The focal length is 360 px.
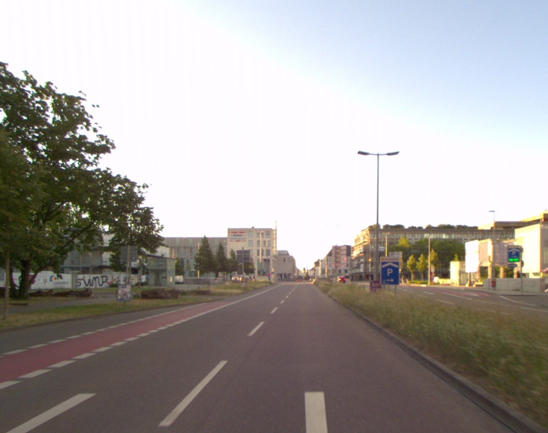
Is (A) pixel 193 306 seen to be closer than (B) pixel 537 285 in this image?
Yes

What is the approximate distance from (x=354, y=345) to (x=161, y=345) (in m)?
4.94

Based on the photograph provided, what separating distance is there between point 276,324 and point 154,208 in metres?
14.3

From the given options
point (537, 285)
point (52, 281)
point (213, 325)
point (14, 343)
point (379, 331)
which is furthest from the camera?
point (52, 281)

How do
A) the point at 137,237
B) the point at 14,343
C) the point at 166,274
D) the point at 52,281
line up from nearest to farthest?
the point at 14,343 < the point at 137,237 < the point at 52,281 < the point at 166,274

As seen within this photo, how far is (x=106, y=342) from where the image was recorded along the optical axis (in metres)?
9.76

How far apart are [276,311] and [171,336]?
23.8 feet

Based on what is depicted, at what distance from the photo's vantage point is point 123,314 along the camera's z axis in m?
17.3

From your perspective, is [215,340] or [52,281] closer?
[215,340]

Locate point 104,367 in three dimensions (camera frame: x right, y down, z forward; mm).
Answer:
(-3340, 2981, 6862)

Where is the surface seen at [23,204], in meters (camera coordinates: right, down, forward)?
(-9.71, -0.35, 14.74)

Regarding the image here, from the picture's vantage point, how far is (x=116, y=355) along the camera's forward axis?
7.84 meters

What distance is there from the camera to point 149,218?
76.5 feet

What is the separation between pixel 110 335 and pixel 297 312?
790 cm

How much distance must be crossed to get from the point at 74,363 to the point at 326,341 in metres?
5.70

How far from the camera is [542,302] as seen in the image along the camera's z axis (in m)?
23.5

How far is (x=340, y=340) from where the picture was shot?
8855 mm

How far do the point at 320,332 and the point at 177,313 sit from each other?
30.2 ft

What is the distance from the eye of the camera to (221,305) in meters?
21.7

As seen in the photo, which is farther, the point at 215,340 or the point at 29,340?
the point at 29,340

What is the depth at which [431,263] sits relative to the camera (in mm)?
62236

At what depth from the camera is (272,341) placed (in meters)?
8.97

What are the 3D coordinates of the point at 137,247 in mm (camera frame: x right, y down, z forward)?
(-8455, 2016, 22850)
